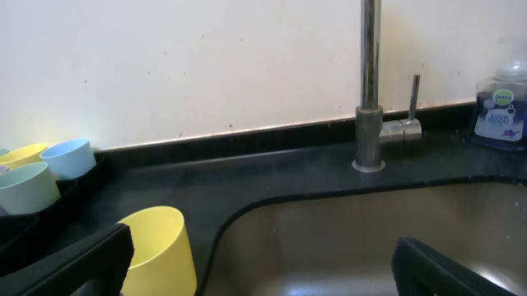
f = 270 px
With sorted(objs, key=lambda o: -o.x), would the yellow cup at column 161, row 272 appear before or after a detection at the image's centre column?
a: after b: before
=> a
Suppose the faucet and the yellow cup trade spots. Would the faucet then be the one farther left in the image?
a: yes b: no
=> a
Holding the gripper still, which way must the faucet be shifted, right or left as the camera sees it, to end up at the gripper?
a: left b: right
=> a
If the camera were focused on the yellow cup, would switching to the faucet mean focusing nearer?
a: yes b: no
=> b
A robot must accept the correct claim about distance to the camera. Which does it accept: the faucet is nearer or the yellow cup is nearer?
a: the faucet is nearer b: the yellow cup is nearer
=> b
